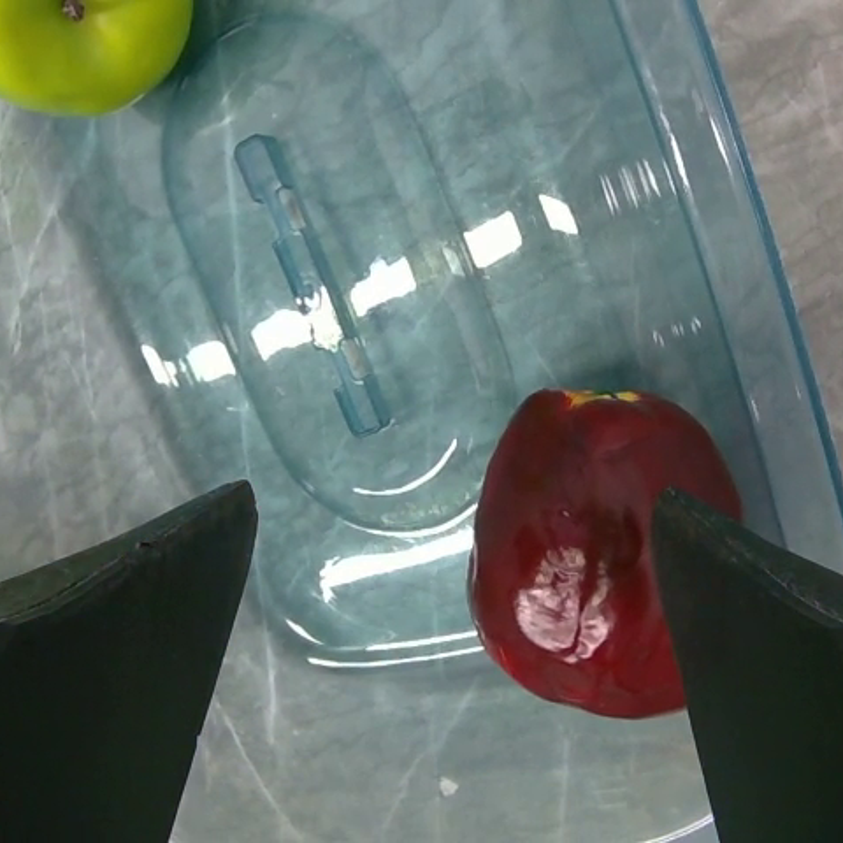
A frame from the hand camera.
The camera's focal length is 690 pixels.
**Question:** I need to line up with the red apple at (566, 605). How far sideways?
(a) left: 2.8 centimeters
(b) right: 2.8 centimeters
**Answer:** (b) right: 2.8 centimeters

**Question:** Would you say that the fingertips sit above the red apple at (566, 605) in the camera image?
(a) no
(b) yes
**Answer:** (b) yes

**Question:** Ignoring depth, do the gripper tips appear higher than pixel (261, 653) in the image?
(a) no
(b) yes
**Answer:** (b) yes

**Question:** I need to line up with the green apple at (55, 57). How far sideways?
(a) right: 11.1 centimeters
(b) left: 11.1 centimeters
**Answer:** (b) left: 11.1 centimeters

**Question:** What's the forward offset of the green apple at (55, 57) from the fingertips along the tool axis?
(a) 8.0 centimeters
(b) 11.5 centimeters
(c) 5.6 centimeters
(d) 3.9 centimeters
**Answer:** (b) 11.5 centimeters

